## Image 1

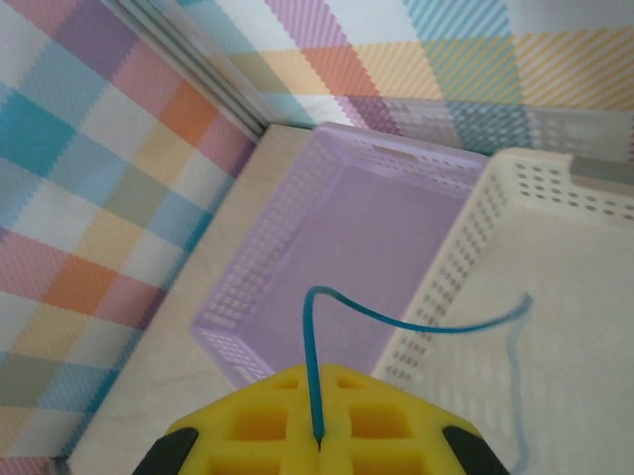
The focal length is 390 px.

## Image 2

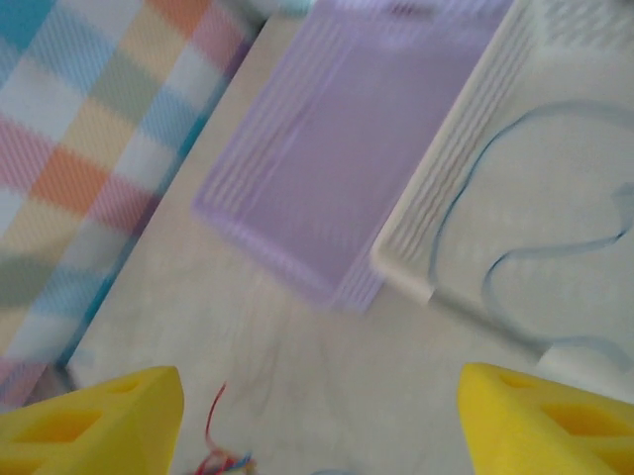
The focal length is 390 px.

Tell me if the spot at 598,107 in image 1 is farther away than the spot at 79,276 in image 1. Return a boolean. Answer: False
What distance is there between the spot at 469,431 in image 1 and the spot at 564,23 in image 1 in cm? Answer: 33.8 cm.
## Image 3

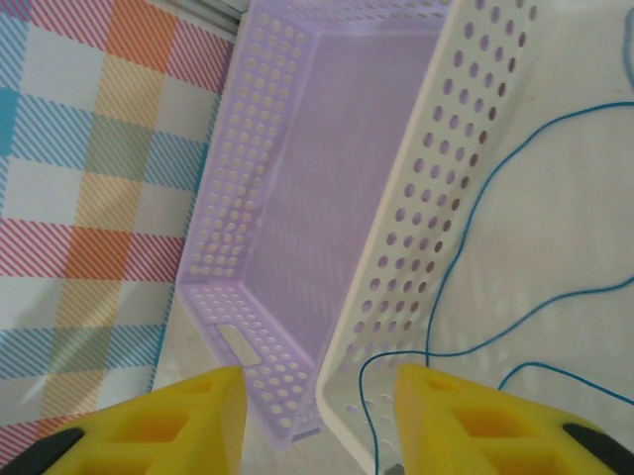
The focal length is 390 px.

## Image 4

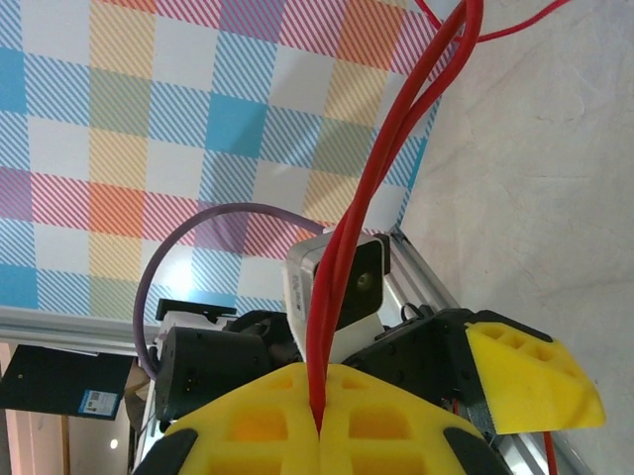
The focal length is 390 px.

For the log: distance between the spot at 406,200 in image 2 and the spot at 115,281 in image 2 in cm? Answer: 54.4 cm.
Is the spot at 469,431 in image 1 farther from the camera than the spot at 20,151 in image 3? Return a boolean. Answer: False
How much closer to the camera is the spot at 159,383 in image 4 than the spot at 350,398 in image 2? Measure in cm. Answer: 12.9 cm.
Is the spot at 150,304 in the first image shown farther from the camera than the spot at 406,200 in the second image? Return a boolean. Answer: True
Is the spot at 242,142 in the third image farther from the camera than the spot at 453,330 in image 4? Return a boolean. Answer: True
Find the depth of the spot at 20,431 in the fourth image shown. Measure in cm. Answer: 281.8 cm.
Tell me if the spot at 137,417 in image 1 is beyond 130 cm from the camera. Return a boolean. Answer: False
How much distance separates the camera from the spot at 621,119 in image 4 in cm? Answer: 28.0 cm.
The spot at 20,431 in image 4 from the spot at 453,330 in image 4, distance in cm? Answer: 367.9 cm.
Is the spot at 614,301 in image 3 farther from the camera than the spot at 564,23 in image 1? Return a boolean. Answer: False
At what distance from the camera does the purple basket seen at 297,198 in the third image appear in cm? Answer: 41.9 cm.
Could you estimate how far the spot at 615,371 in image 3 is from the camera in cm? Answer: 19.5 cm.
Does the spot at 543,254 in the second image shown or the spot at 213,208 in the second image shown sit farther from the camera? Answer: The spot at 213,208 in the second image shown.
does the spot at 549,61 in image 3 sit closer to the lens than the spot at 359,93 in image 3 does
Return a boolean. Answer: True
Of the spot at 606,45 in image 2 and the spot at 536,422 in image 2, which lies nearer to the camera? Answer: The spot at 536,422 in image 2.
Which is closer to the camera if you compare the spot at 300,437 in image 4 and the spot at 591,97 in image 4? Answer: The spot at 300,437 in image 4.
